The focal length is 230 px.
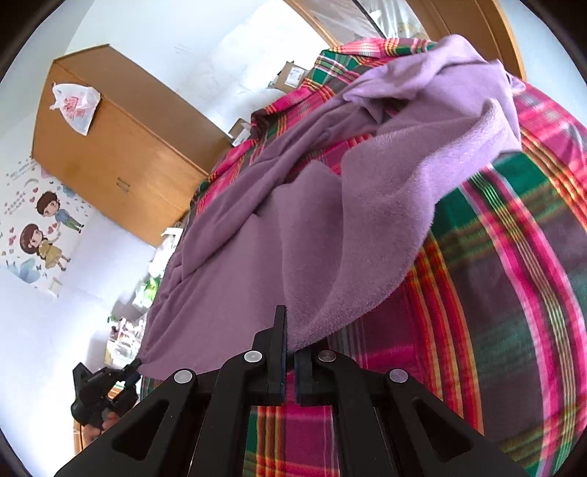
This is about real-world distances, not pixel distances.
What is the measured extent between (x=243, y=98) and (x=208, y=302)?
149.0 centimetres

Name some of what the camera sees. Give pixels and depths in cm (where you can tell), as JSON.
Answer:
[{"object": "purple fleece garment", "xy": [330, 205]}, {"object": "wooden wardrobe", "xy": [121, 155], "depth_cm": 89.1}, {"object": "plaid blanket", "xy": [513, 293]}, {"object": "plastic bag", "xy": [75, 105]}]

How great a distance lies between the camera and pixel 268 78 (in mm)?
1131

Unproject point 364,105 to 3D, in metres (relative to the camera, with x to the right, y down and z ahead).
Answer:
(0.089, -0.183, 0.228)

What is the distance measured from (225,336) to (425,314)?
6.59 inches

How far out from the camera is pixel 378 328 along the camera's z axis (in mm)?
127

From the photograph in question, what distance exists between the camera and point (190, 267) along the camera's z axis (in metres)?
0.317

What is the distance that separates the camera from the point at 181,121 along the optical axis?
1076 mm

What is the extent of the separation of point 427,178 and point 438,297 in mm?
67

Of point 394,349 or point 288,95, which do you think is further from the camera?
point 288,95

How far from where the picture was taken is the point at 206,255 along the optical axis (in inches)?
11.92

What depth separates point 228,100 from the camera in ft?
4.056

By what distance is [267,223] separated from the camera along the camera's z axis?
24.4 centimetres

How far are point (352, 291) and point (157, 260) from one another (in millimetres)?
1090

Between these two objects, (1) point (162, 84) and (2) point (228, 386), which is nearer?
(2) point (228, 386)

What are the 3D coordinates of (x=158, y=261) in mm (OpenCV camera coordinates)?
(-645, 44, 957)

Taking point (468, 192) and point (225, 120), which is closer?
point (468, 192)

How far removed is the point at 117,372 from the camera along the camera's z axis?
259mm
